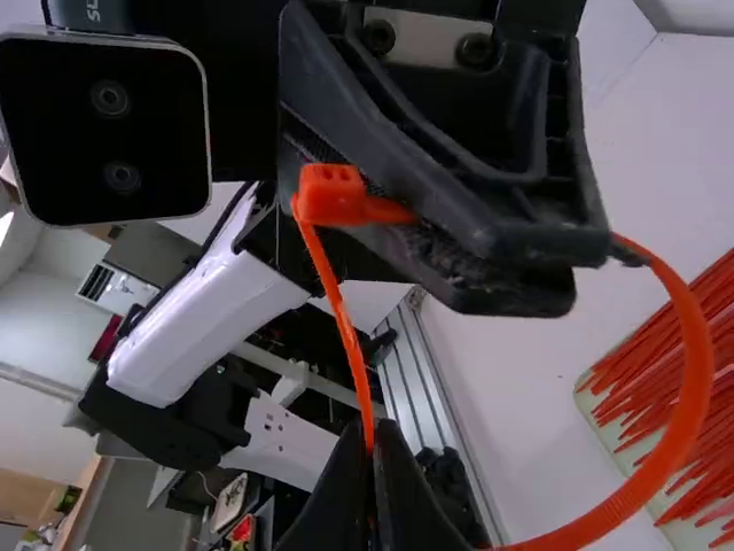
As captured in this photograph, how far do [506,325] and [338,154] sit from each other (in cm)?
69.0

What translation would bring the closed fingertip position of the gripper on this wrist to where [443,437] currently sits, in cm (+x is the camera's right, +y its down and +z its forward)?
(11.3, 20.3, 58.6)

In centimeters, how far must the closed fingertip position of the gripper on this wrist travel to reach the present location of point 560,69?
9.0

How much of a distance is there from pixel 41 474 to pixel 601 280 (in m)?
3.985

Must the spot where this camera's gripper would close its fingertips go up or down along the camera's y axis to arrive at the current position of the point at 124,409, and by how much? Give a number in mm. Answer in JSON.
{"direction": "down", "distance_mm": 63}

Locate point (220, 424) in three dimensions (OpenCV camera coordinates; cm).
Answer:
(-12.6, 12.2, 38.3)

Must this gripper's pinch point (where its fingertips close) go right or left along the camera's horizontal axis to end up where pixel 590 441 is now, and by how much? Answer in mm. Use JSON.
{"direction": "right", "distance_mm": 262}

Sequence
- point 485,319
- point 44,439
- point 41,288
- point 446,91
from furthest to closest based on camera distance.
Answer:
point 41,288, point 44,439, point 485,319, point 446,91

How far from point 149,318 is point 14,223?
5157mm

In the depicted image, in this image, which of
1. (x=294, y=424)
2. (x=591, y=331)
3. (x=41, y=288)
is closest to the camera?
(x=294, y=424)

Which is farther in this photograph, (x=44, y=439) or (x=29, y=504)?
(x=44, y=439)

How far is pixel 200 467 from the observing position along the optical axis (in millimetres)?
391

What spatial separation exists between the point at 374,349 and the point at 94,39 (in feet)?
2.818

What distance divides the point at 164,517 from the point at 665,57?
286.6cm

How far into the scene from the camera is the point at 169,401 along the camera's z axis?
34.8cm

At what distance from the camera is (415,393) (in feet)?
2.573

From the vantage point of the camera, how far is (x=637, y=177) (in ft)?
2.162

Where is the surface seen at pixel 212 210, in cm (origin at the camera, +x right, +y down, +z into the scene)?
(-28.1, -12.6, 80.9)

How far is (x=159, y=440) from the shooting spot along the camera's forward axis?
364 millimetres

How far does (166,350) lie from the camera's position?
31.3 centimetres

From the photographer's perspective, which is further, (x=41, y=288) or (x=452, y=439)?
(x=41, y=288)

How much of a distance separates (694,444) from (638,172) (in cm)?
39.9

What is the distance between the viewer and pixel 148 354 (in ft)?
1.035

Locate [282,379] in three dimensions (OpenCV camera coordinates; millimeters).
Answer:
(-252, 289, 1321)

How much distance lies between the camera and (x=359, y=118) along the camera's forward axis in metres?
0.076

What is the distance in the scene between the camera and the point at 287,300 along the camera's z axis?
274 mm

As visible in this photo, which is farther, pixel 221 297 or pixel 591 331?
pixel 591 331
